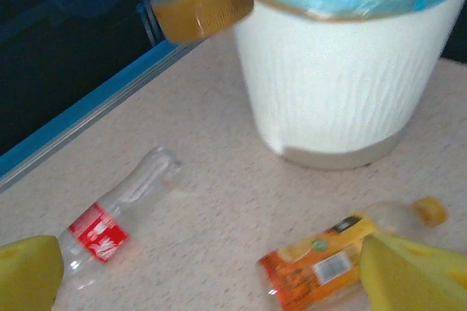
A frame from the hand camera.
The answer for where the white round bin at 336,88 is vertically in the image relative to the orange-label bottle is up.
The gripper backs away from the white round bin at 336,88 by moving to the left.
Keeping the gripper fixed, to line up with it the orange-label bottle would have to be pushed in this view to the left.
